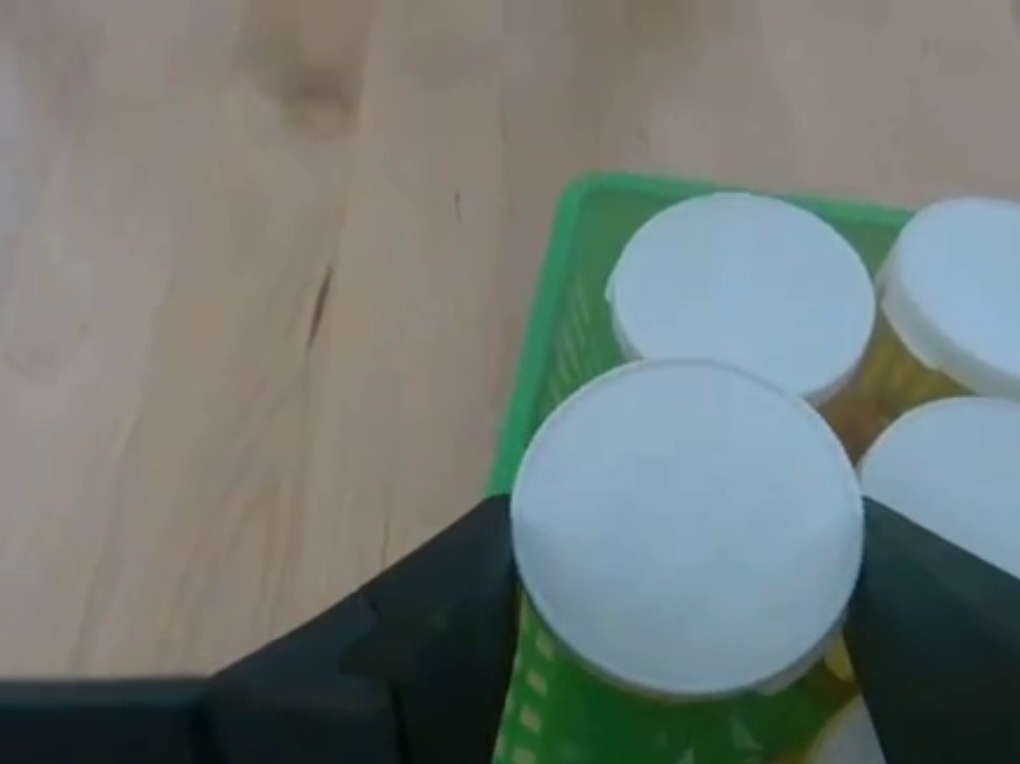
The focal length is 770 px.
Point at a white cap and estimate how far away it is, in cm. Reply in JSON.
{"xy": [685, 497], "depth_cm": 9.6}
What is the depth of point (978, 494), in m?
0.115
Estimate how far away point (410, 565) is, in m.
0.083
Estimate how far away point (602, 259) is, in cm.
15.4
